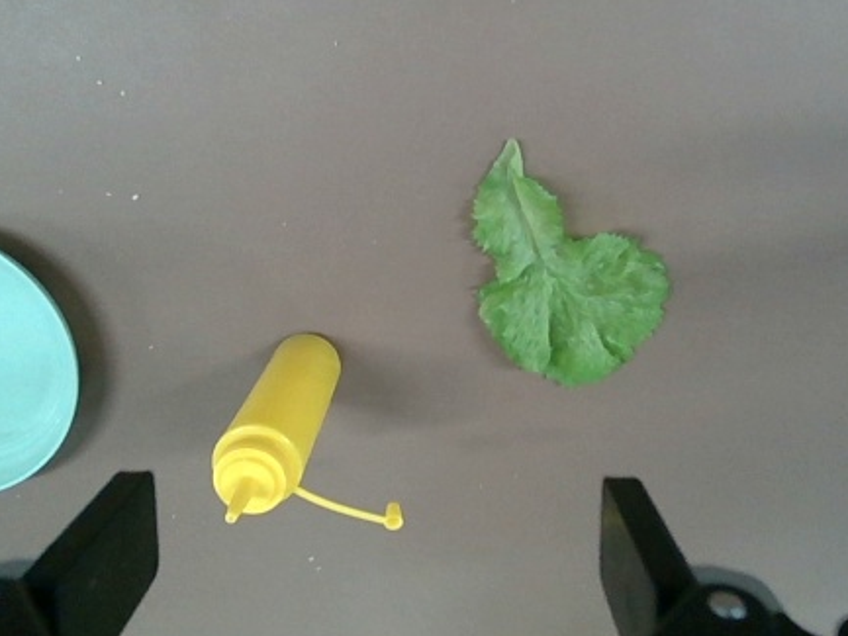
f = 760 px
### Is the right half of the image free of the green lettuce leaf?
No

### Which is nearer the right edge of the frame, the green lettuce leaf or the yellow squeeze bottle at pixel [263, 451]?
The green lettuce leaf

